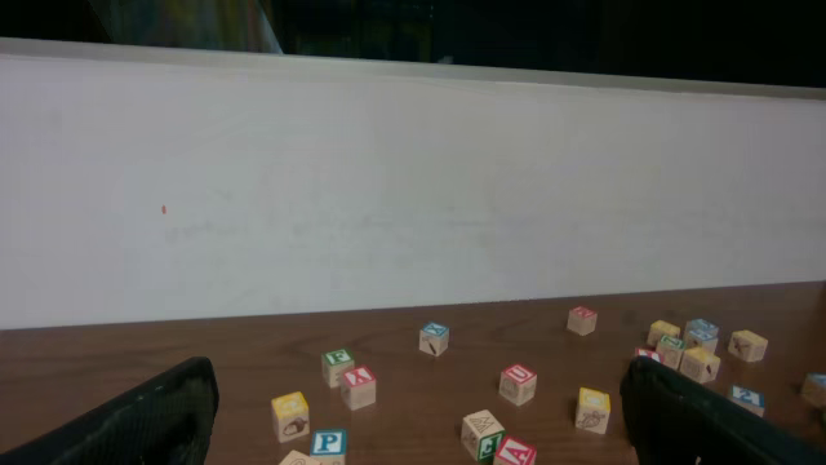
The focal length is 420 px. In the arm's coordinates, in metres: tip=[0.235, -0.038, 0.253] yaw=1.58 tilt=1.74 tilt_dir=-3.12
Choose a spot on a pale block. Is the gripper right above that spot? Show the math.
Pale block: at (359, 381)
Going straight down, the gripper lands: below the image
Offset right in the image ≈ -0.049 m
Offset up in the image ≈ 0.308 m
Image right, in the arm's axes = (cos(yaw), sin(yaw)) = (cos(1.58), sin(1.58)) = (-0.009, 1.000)
Image up, in the arm's axes = (-sin(yaw), cos(yaw)) = (-1.000, -0.009)
Move = offset right × image right + offset up × image up = -0.049 × (-0.009, 1.000) + 0.308 × (-1.000, -0.009) = (-0.308, -0.052) m
Goal = tip + move = (0.235, -0.038) + (-0.308, -0.052) = (-0.073, -0.090) m
Length of the move = √((-0.308)² + (-0.052)²) = 0.312 m
Lined up (within 0.02 m)? 0.312 ≥ 0.02, so no
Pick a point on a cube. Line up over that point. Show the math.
Cube: at (291, 408)
Going straight down, the gripper lands: below the image
Offset right in the image ≈ -0.110 m
Offset up in the image ≈ 0.263 m
Image right, in the arm's axes = (cos(yaw), sin(yaw)) = (cos(1.58), sin(1.58)) = (-0.009, 1.000)
Image up, in the arm's axes = (-sin(yaw), cos(yaw)) = (-1.000, -0.009)
Move = offset right × image right + offset up × image up = -0.110 × (-0.009, 1.000) + 0.263 × (-1.000, -0.009) = (-0.262, -0.112) m
Goal = tip + move = (0.235, -0.038) + (-0.262, -0.112) = (-0.027, -0.150) m
Length of the move = √((-0.262)² + (-0.112)²) = 0.285 m
Lined up to begin with (within 0.02 m)? 0.285 ≥ 0.02, so no
